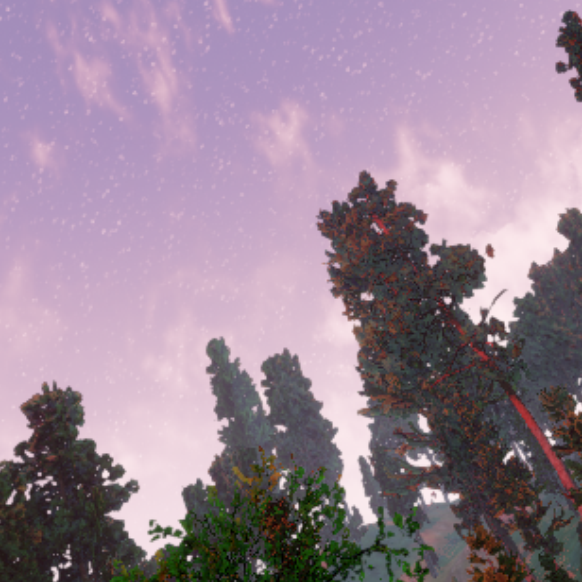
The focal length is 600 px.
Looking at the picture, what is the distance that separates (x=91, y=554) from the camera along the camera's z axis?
3418 inches

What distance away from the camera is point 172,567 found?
71.4ft

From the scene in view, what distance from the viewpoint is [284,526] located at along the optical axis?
60275 mm

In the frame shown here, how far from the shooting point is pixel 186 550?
2885cm

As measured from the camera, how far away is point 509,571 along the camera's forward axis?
4882 centimetres

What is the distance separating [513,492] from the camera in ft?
234
